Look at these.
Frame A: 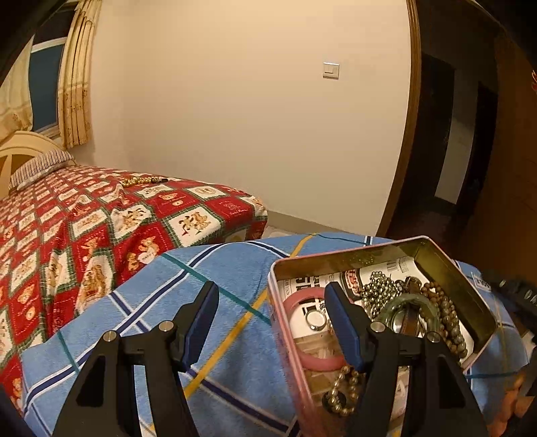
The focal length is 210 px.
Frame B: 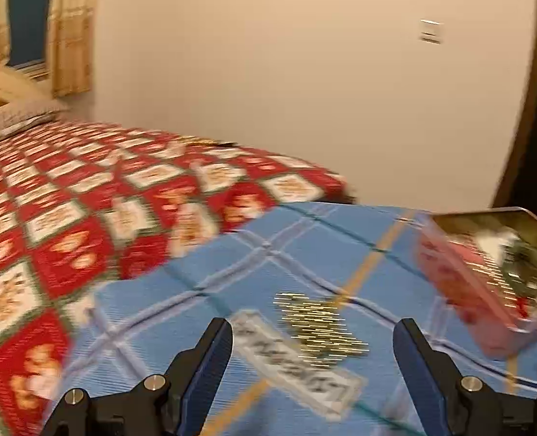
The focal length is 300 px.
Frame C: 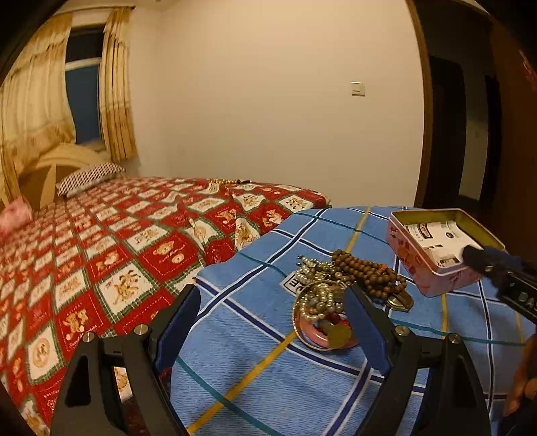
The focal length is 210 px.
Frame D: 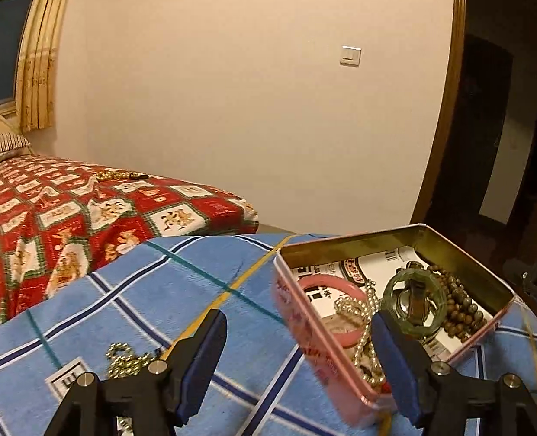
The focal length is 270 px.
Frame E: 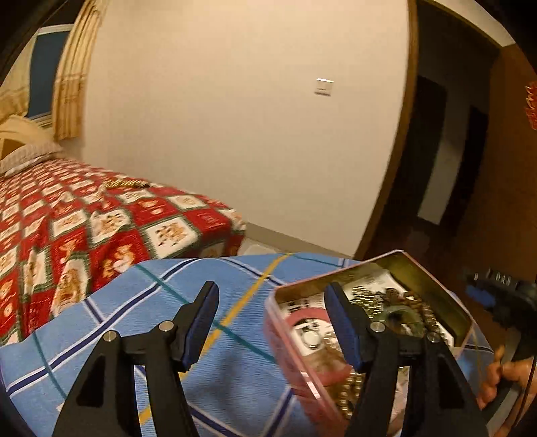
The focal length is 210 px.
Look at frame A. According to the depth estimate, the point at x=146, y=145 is 148 centimeters from the camera.
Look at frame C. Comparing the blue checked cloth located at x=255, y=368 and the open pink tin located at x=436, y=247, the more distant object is the open pink tin.
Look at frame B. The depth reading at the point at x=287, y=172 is 49 centimeters.
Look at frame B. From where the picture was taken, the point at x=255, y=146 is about 160 centimeters away.
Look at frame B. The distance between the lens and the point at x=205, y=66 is 156 centimeters.
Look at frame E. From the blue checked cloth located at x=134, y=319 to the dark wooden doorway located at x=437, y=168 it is 309 centimeters.
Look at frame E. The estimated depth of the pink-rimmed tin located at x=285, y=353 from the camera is 13 centimeters.
